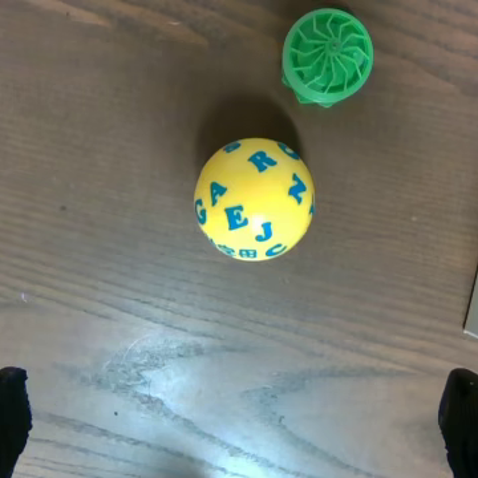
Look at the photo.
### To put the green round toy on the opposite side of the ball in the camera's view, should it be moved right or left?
left

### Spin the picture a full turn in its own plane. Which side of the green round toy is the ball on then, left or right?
left

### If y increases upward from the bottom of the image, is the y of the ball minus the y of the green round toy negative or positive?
negative

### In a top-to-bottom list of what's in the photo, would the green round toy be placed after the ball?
no

